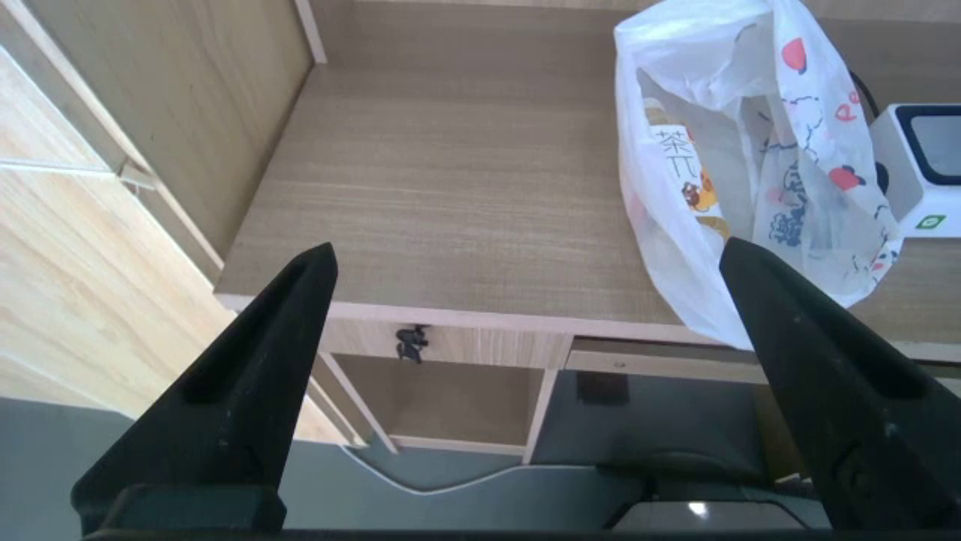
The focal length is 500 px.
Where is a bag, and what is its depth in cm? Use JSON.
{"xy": [781, 179], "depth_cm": 48.0}
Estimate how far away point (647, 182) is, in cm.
38.0
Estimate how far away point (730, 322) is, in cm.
35.6
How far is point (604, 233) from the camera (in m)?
0.462
